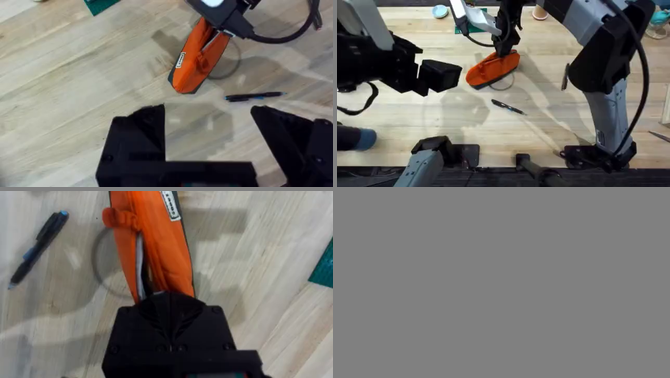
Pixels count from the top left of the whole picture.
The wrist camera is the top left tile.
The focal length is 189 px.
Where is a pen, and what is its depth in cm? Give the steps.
Location: (255, 96)
Opposite edges: (224, 99), (284, 94)
Apparent size = √((284 - 224)² + (99 - 94)²) = 60 px
Physical size ≈ 14.1 cm
Depth = focal length · physical size / apparent size = 189 · 14.1 / 60 = 44.4 cm
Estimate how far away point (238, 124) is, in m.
0.45
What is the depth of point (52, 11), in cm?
49.5
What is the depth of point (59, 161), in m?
0.45
